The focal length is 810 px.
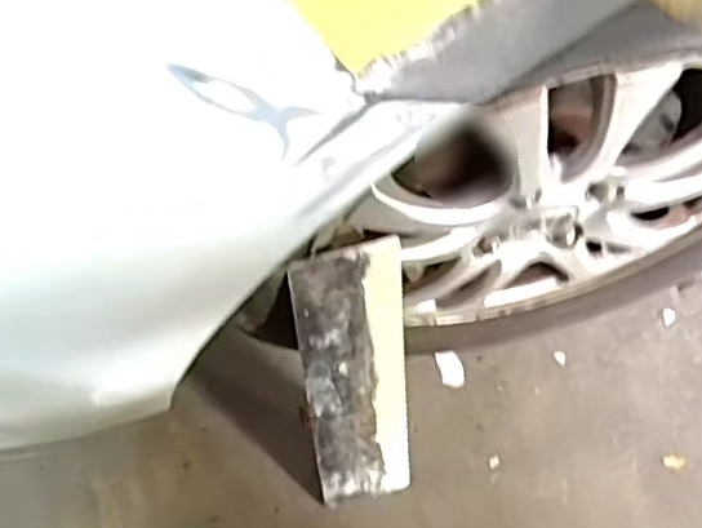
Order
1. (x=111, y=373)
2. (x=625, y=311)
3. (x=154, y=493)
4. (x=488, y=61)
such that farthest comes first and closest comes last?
(x=625, y=311)
(x=154, y=493)
(x=111, y=373)
(x=488, y=61)

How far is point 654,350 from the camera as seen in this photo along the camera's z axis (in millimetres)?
882

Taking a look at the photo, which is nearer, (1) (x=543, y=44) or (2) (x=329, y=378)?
(1) (x=543, y=44)

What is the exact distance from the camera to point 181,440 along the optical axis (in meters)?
0.803

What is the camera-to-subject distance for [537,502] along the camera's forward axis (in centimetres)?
80.9

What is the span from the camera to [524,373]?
86.3cm

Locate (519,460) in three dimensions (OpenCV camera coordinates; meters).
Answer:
(0.173, 0.201, 0.826)

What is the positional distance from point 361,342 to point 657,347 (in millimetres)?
389

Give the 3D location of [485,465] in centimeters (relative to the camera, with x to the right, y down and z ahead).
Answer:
(13.7, 20.5, 82.0)

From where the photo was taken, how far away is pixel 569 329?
0.885 m

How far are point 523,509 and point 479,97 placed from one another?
0.586m

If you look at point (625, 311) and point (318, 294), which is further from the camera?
point (625, 311)

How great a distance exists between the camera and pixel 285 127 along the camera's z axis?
29.8 centimetres

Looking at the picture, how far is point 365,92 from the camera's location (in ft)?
0.964

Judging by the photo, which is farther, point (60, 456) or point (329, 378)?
point (60, 456)

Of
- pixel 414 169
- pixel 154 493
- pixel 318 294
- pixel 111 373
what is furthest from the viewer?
pixel 154 493

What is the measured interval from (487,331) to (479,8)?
630mm

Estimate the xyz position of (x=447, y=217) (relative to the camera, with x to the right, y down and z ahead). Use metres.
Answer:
(0.071, -0.034, 0.603)

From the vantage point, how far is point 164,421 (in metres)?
0.813

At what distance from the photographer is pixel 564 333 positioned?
88.4cm

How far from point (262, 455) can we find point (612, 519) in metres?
0.356

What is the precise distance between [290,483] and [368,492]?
0.256 feet

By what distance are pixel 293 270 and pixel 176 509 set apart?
12.75 inches
